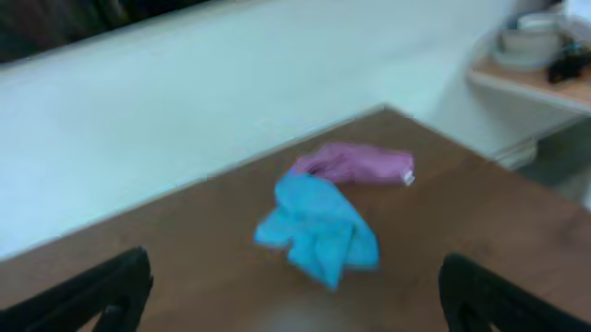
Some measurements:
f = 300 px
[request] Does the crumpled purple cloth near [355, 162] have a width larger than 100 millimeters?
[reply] No
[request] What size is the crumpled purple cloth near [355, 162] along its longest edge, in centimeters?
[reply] About 25.4 centimeters
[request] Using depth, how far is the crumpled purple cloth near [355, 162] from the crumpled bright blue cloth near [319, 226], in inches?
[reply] About 6.8 inches
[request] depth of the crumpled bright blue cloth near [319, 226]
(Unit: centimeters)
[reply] About 54.5 centimeters
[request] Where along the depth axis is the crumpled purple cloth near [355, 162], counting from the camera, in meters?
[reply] About 0.640 meters
